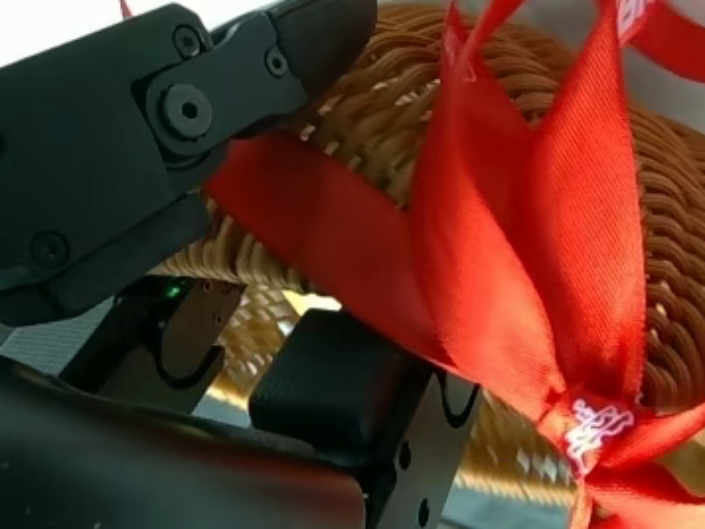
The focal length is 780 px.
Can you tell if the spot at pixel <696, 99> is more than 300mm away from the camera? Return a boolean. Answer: false
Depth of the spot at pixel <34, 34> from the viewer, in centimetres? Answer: about 27.5cm
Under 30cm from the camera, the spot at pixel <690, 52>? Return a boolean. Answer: true
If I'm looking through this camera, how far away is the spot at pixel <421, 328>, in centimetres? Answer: about 12.0cm
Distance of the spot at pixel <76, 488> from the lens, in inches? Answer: about 2.5in
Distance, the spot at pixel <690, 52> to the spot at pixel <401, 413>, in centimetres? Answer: about 12.7cm
